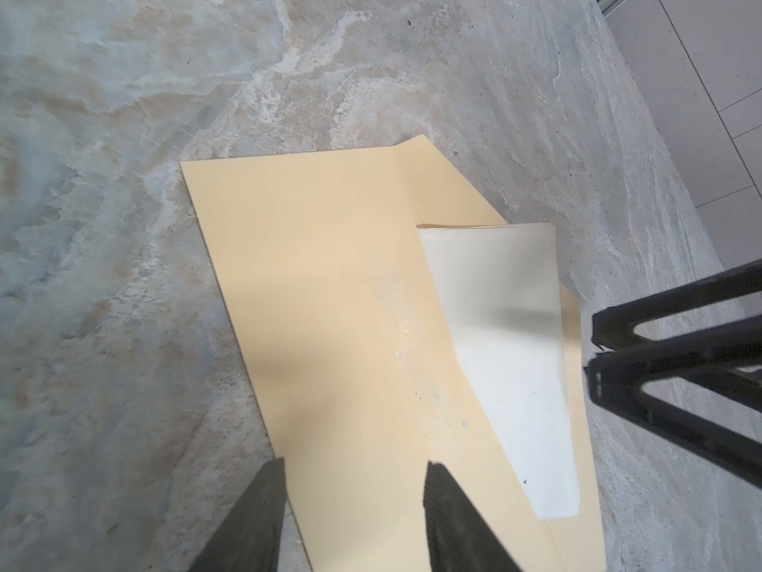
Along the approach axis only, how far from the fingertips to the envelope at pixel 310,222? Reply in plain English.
Along the gripper's pointing direction, the envelope at pixel 310,222 lies ahead of the fingertips by 3.4 in.
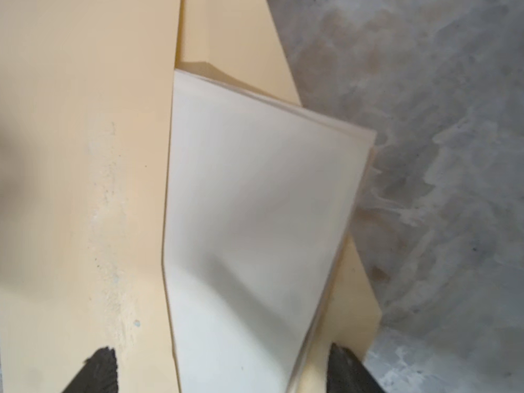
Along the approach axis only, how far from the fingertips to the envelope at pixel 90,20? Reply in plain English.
Along the gripper's pointing direction, the envelope at pixel 90,20 lies ahead of the fingertips by 3.3 in.
